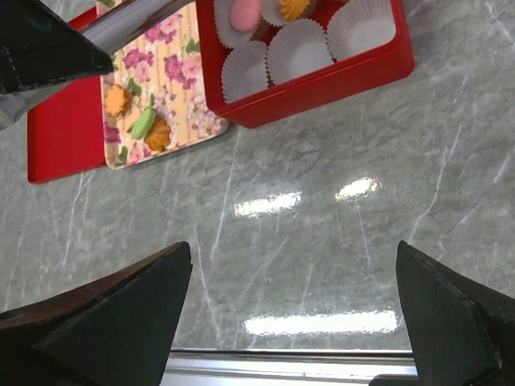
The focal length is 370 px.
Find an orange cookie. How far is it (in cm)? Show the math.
Position in the image: (116, 99)
Edges: (116, 84), (116, 116)
Size in pixels = 116 − 84 = 32 px
True size ≈ 4.4 cm
Depth = focal length × true size / size in pixels = 370 × 4.4 / 32 = 50.9 cm
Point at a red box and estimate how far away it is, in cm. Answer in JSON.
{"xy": [388, 62], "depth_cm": 31.3}
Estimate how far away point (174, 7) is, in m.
0.306
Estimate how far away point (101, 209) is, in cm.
52.9
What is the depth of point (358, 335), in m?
0.349
